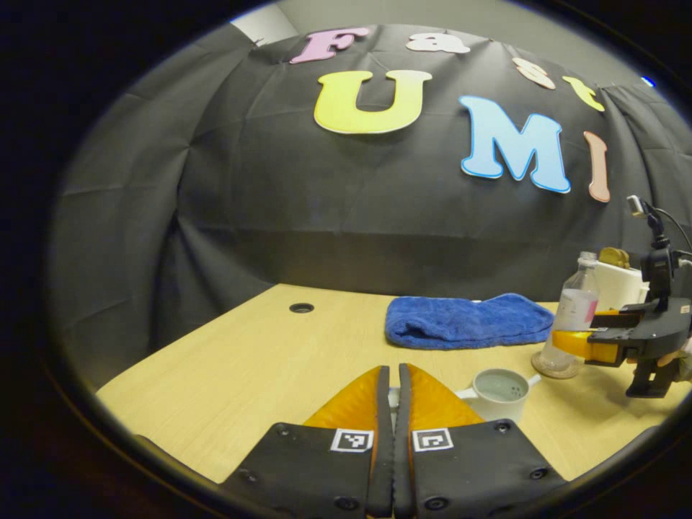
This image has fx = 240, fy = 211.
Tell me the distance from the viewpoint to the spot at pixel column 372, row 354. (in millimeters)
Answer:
The distance between the lens and the spot at pixel column 372, row 354 is 344 mm.
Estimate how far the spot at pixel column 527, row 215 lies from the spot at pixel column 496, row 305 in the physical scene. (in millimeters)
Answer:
distance from the spot at pixel column 496, row 305 to the spot at pixel column 527, row 215 is roughly 325 mm
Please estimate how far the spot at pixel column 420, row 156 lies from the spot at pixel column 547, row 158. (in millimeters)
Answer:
The direct distance between the spot at pixel column 420, row 156 and the spot at pixel column 547, row 158 works out to 415 mm.
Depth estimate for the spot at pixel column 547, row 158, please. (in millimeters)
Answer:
The z-distance from the camera to the spot at pixel column 547, row 158 is 432 mm.
